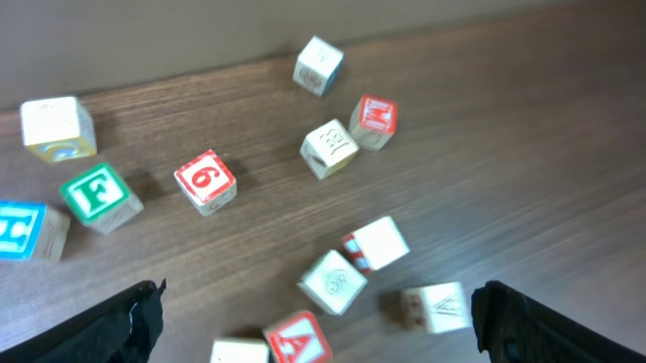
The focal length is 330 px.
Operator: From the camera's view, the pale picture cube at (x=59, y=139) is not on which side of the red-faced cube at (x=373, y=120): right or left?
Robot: Right.
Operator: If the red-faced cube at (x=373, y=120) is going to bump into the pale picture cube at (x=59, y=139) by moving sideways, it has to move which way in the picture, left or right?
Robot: Left.
